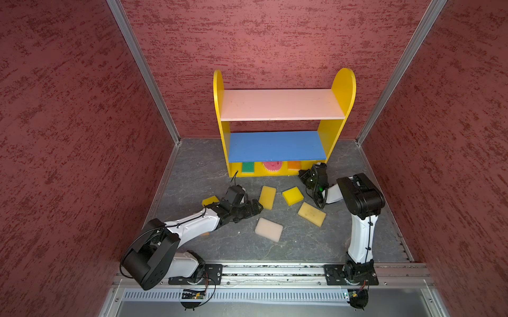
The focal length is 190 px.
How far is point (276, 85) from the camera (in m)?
0.980
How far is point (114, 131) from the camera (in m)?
0.737
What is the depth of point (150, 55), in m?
0.876
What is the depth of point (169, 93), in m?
1.024
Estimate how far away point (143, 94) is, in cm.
92.2
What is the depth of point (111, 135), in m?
0.723
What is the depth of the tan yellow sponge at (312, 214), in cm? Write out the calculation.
Physical size ≈ 12.3 cm
Edge pixels: (300, 207), (324, 220)
Apparent size = √((324 − 300)² + (220 − 207)²) = 27 px
Depth = focal length × physical size / apparent size = 190 × 12.3 / 27 = 86.6 cm
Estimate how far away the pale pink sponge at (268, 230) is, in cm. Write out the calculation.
Physical size ≈ 11.5 cm
Edge pixels: (256, 225), (281, 234)
Apparent size = √((281 − 256)² + (234 − 225)²) = 27 px
Depth = focal length × physical size / apparent size = 190 × 11.5 / 27 = 80.9 cm
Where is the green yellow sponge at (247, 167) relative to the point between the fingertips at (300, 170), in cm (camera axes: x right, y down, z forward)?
-29.2, -1.6, -0.3
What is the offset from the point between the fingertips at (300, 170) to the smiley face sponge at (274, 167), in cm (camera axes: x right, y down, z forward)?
-14.6, -2.2, -2.7
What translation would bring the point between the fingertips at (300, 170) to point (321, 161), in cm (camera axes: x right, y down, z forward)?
9.5, -5.6, -7.4
